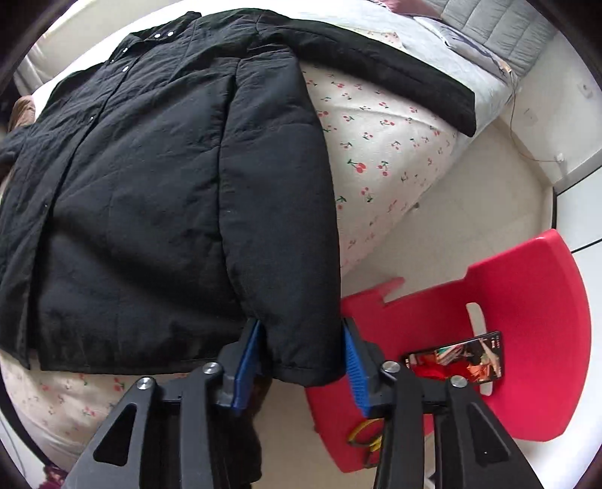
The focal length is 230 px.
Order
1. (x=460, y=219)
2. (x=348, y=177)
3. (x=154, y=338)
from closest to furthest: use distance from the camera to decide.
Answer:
1. (x=154, y=338)
2. (x=348, y=177)
3. (x=460, y=219)

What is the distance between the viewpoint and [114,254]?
0.467 feet

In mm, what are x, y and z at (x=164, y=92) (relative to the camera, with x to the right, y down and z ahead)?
(-168, -210, 190)

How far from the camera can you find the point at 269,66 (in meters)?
0.190

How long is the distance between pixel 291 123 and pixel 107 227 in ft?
0.556

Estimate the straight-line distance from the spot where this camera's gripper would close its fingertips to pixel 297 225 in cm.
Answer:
5.8

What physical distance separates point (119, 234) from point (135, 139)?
0.388ft

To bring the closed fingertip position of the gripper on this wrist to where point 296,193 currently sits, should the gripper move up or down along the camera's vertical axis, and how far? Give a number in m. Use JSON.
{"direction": "up", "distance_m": 0.079}

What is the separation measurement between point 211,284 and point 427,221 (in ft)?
2.357

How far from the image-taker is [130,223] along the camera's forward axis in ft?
0.471

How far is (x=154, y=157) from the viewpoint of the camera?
16.0 centimetres

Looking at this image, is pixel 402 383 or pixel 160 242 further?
pixel 160 242

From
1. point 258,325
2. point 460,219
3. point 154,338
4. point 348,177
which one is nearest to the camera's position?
point 258,325

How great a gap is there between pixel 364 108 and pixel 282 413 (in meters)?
0.631

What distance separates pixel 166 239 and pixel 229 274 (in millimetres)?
57

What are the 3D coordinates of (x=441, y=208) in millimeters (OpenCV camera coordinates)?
(483, -193, 688)

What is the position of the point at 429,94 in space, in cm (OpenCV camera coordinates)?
(17.6, -23.3, 22.1)

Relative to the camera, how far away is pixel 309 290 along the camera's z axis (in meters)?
0.118

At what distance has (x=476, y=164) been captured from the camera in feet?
2.539

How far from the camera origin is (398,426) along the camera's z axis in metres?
0.048

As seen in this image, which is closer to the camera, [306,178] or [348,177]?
[306,178]

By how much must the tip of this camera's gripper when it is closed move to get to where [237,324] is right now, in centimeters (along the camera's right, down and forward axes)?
(-4.4, 0.4, 1.9)

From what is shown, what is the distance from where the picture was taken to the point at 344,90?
23.3cm

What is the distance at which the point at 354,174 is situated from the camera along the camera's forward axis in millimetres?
203

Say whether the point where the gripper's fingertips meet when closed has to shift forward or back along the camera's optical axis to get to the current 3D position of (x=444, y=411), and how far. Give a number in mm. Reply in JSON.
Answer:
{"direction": "back", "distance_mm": 73}

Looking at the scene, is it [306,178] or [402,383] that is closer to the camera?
[402,383]

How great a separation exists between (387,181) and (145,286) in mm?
239
